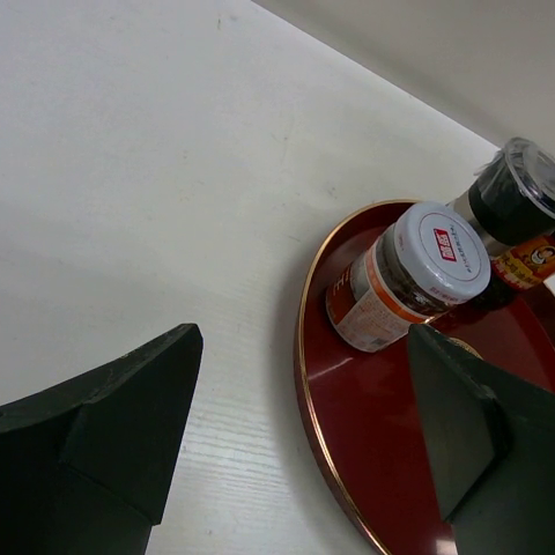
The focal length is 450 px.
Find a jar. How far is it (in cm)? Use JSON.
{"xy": [426, 265], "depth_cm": 23.3}
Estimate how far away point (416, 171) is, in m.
0.46
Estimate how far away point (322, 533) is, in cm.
24.3
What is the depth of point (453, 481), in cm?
10.2
